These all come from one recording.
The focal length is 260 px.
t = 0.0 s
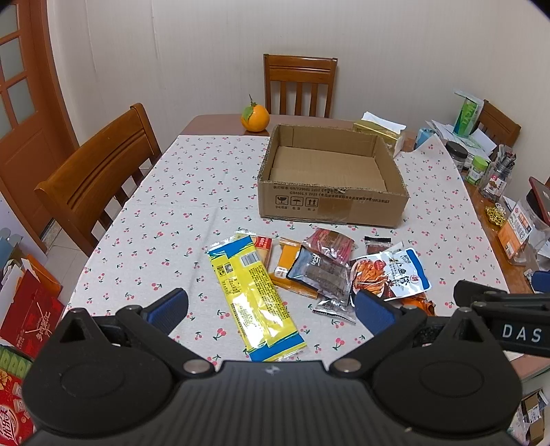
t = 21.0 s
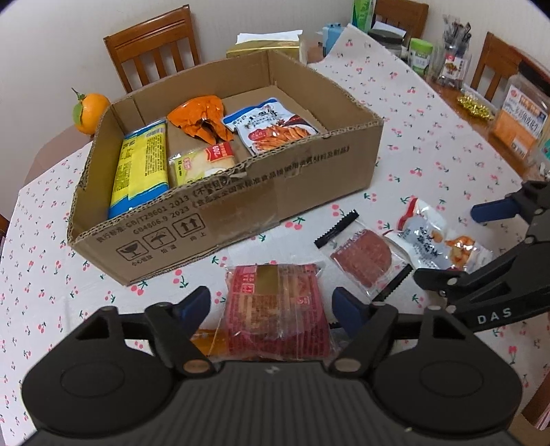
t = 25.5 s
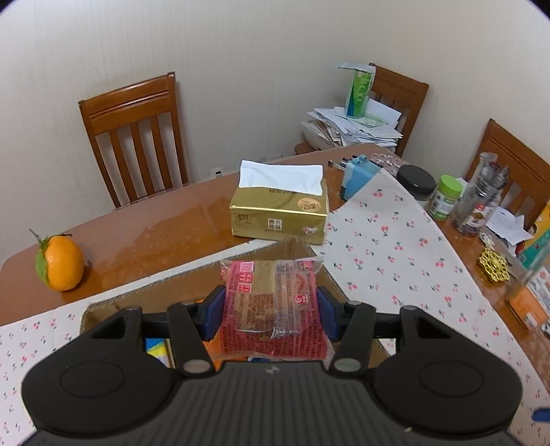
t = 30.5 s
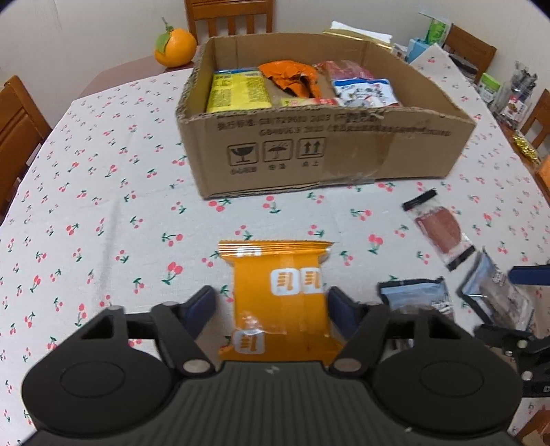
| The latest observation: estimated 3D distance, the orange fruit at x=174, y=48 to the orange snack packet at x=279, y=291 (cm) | 44.3 |
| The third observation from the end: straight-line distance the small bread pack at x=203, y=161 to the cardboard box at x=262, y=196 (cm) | 8.0 |
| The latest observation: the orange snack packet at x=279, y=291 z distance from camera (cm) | 14.4 |
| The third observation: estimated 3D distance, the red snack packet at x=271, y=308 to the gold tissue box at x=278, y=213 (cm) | 20.6 |
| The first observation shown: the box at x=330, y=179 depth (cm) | 51.5 |
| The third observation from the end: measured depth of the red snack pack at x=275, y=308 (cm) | 14.3 |
